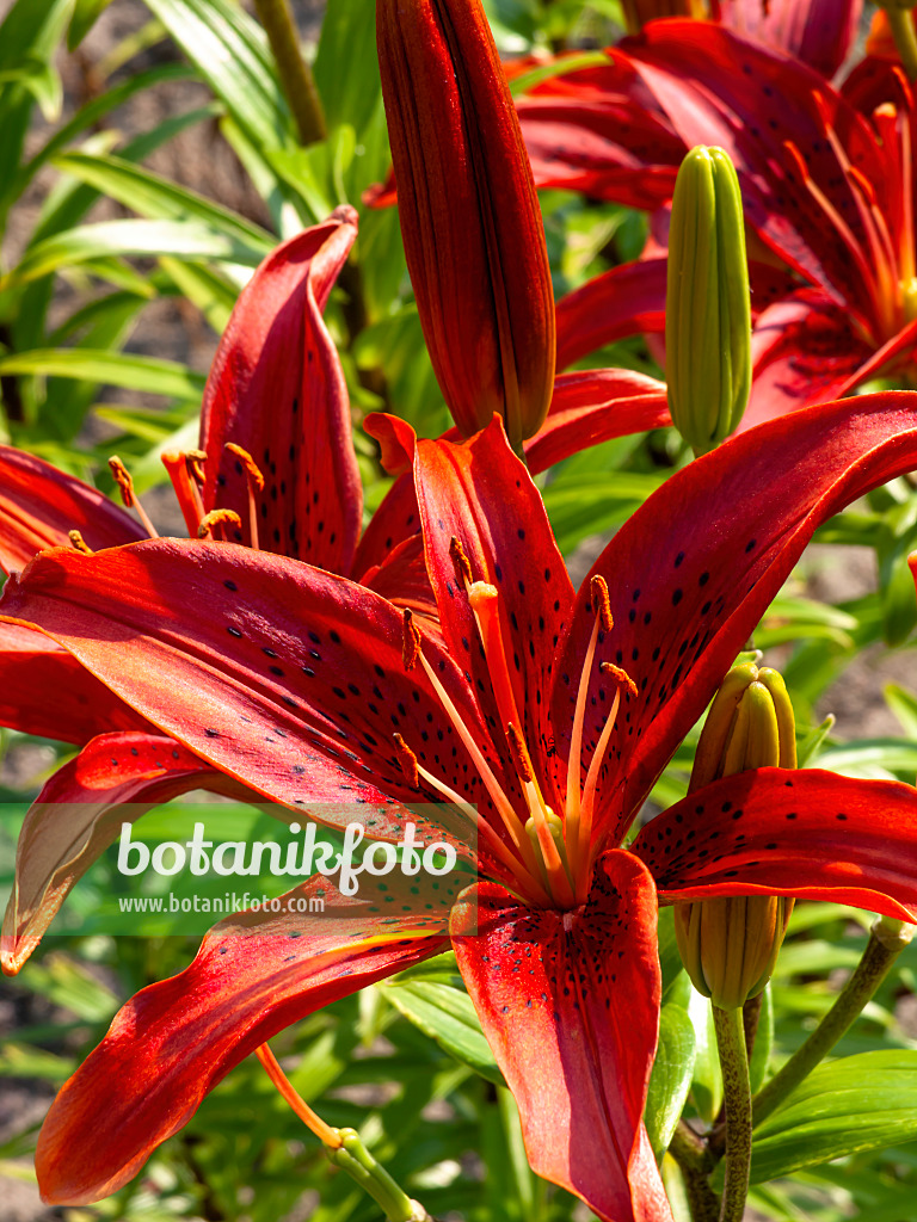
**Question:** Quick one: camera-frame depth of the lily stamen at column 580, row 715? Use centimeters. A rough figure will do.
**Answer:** The camera is 34 centimeters from the lily stamen at column 580, row 715.

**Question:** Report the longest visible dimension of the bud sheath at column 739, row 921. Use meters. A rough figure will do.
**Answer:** Somewhere around 0.06 meters.

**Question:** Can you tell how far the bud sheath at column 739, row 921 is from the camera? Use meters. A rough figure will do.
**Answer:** Close to 0.31 meters.

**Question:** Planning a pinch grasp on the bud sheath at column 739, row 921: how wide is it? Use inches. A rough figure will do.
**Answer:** About 1 inch.

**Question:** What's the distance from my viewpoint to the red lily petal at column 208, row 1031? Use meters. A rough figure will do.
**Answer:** I'd estimate 0.30 meters.

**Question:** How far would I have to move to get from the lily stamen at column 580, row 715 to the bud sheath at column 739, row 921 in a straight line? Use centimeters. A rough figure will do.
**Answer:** Around 5 centimeters, point to point.

